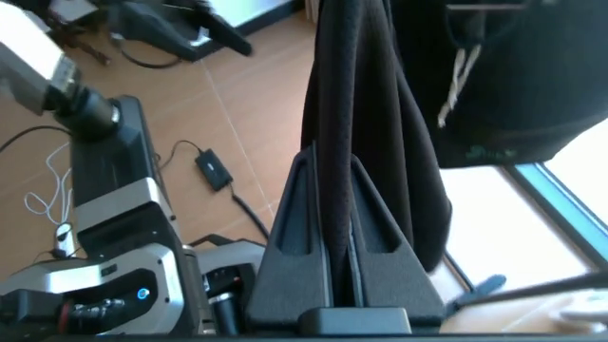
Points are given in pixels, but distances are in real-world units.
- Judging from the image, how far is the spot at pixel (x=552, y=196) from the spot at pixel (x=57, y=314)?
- 144.9 centimetres
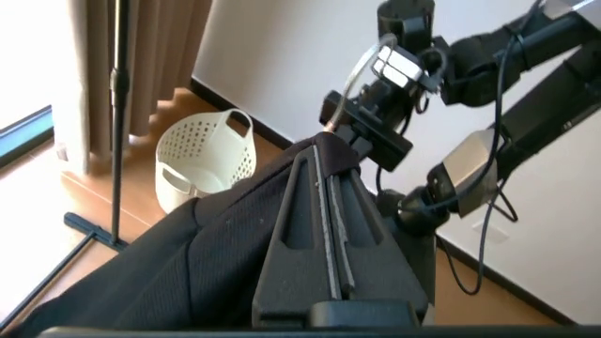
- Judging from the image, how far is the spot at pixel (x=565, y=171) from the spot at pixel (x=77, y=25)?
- 195.2 centimetres
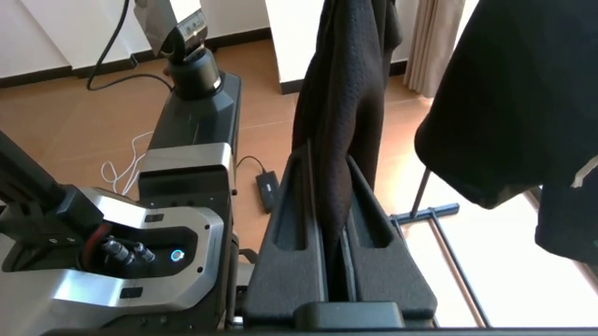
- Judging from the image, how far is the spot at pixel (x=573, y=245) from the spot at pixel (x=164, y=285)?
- 65.5 centimetres
